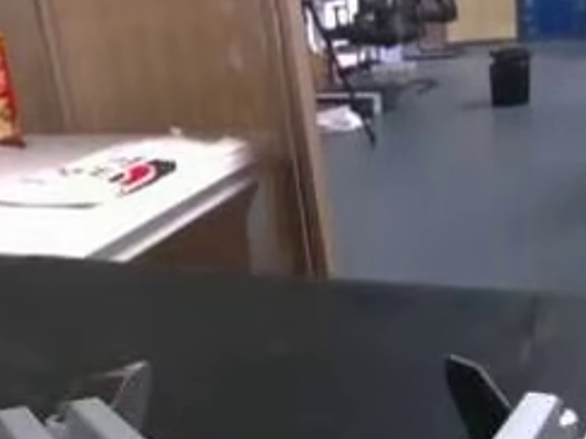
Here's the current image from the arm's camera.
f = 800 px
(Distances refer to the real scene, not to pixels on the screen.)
The point at <420, 329> is how far from the point at <437, 83>?
=> About 569 centimetres.
is the point at <548, 264> closer than 200 centimetres to the camera
=> nope
Give me the range from the camera to the point at <85, 116>.
=> Around 165 centimetres.
Please tell me the depth of the point at <20, 206> as seen from the camera.
=> Depth: 103 centimetres.
How far off is the point at <437, 83> from whoever took this picture?
=> That's 606 centimetres.
